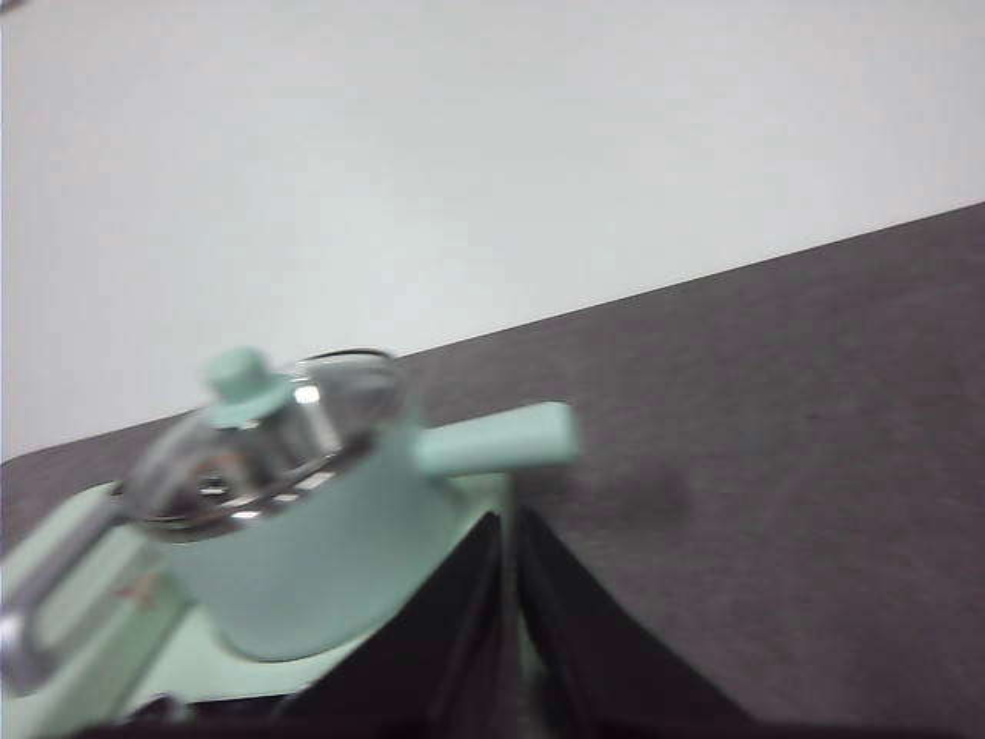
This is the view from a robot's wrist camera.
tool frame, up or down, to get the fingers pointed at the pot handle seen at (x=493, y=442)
down
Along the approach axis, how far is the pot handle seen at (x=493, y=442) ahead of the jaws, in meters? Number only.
0.204
